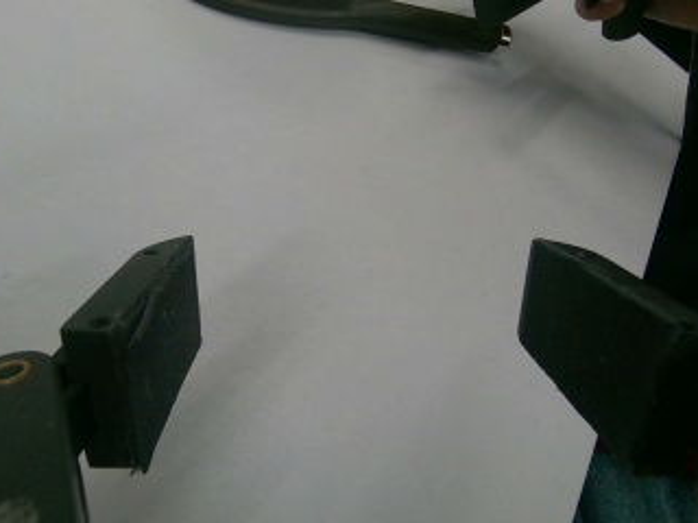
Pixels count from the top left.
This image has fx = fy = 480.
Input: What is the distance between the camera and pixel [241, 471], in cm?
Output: 13.1cm.
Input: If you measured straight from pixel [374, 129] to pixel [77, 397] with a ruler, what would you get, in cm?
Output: 20.2cm.
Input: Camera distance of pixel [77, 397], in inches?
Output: 2.4in.
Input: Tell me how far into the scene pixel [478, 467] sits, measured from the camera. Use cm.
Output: 16.7cm.
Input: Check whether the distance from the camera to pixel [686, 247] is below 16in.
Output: Yes.
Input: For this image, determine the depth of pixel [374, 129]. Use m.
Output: 0.238m.
